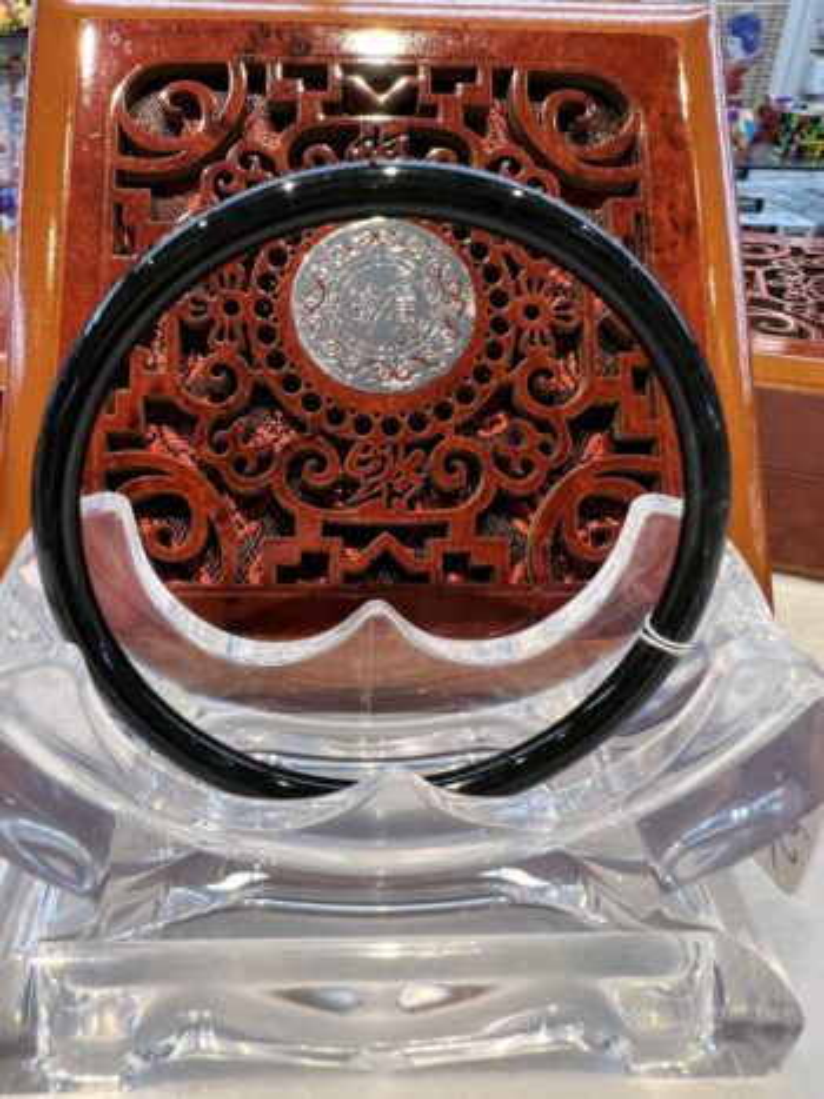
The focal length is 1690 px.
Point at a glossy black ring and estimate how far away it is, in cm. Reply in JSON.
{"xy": [321, 210], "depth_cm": 17.3}
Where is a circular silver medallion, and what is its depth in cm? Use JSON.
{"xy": [384, 304], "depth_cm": 22.9}
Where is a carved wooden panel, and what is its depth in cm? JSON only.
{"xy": [337, 443], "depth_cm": 23.3}
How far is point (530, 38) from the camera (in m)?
0.235
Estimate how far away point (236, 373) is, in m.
0.230
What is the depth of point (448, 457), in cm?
23.4
